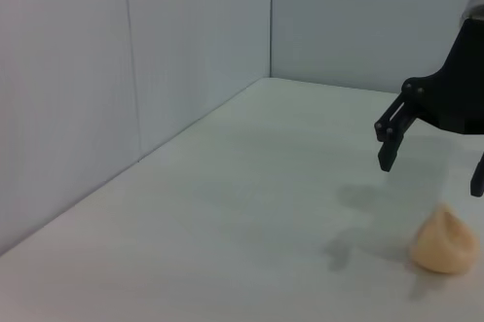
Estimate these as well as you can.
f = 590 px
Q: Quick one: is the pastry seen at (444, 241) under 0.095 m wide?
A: yep
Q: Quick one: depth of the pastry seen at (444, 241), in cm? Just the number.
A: 47.4
